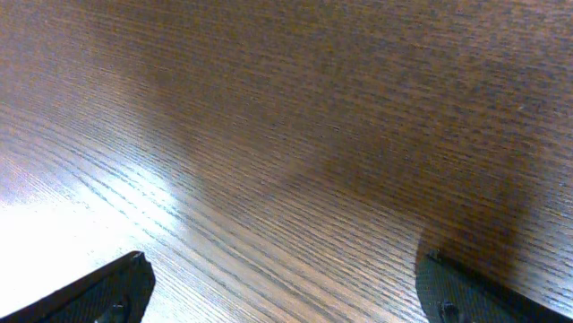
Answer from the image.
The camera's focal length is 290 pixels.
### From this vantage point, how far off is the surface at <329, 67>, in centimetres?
Approx. 9.9 centimetres.

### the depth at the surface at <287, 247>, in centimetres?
Approx. 11.8 centimetres.

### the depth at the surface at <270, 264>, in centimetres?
Approx. 12.4 centimetres.

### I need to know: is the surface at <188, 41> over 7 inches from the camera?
No.

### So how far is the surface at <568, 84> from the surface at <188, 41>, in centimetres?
Approx. 12.9 centimetres.

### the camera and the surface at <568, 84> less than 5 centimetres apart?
No.

